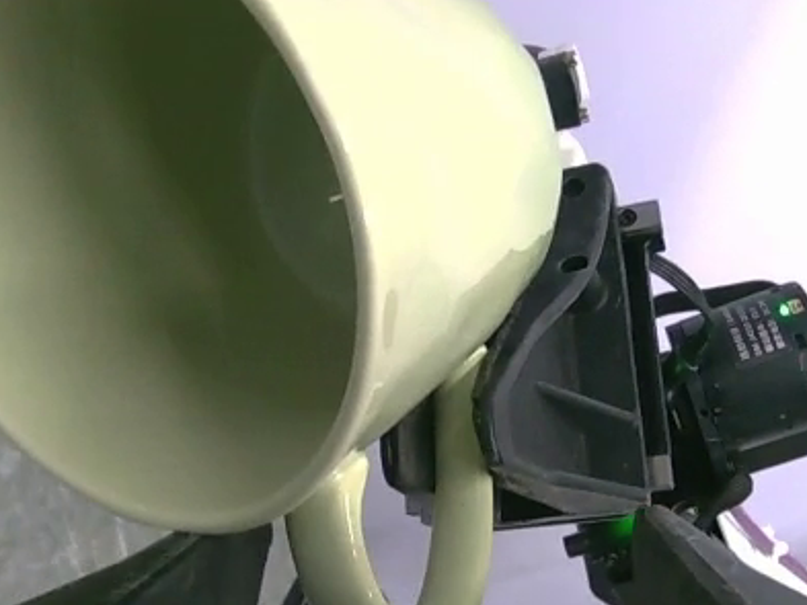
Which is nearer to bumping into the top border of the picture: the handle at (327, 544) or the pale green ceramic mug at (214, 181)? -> the pale green ceramic mug
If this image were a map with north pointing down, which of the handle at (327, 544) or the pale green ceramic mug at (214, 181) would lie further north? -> the handle
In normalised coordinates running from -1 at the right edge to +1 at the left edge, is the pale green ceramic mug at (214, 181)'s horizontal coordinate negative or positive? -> positive
